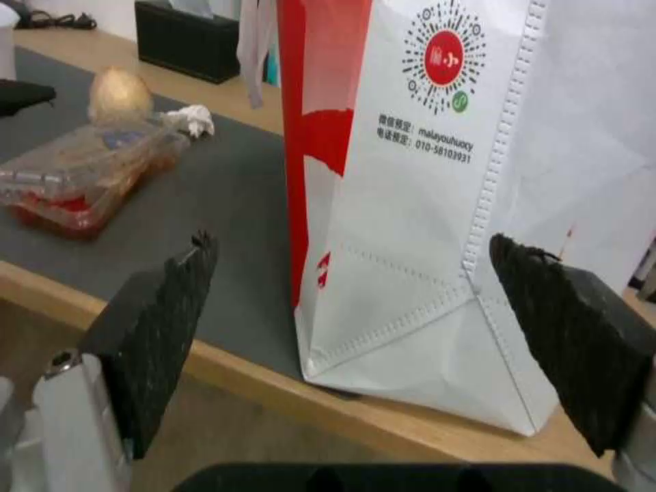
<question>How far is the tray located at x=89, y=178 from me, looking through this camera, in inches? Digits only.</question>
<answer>13.7</answer>
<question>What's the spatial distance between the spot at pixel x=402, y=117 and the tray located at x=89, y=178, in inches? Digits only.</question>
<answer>13.0</answer>
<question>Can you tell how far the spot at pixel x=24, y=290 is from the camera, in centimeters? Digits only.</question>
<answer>28.9</answer>
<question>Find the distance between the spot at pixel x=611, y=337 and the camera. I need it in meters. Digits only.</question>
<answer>0.076</answer>
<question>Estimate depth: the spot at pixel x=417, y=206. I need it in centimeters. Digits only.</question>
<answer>21.1</answer>
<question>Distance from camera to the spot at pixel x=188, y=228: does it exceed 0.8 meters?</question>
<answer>No.</answer>
